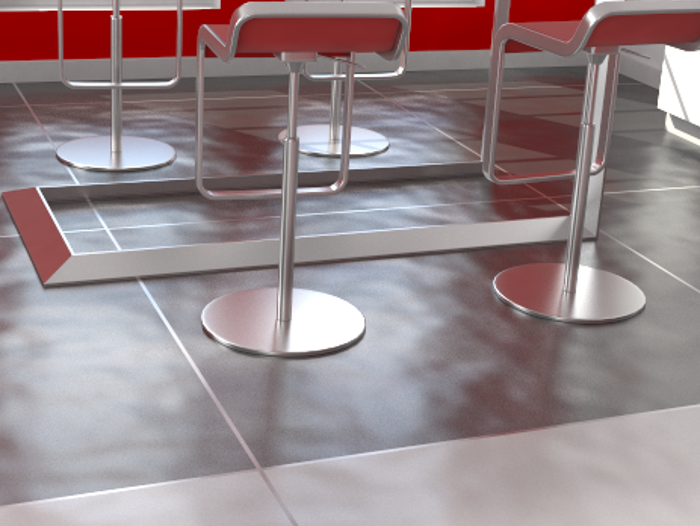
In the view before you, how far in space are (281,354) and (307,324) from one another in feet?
0.61

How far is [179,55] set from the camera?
4473 mm

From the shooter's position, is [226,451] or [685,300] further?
[685,300]

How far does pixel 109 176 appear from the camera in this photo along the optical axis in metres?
4.49

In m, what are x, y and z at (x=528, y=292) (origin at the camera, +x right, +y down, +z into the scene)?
(0.49, 0.08, 3.68)

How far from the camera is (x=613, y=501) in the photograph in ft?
8.77

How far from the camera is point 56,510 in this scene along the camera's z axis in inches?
99.8

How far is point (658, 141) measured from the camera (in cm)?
533

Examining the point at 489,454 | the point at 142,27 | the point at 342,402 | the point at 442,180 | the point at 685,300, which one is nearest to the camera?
the point at 489,454

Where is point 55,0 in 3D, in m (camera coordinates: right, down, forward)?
(-1.26, -1.12, 5.72)

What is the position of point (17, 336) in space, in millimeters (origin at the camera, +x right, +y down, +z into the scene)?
(-801, 176, 3253)

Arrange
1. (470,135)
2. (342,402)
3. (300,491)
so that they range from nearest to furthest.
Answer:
(300,491) → (342,402) → (470,135)

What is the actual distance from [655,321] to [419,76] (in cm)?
287

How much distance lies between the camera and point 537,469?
2777 mm

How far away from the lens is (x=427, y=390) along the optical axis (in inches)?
122

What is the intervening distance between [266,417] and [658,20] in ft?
4.49

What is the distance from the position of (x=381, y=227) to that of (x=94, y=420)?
150cm

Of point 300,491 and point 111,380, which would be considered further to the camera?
point 111,380

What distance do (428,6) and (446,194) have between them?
1.97m

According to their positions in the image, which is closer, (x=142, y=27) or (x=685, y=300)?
(x=685, y=300)

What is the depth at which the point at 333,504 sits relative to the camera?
2.61m

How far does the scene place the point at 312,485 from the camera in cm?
267

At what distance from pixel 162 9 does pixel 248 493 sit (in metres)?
3.56
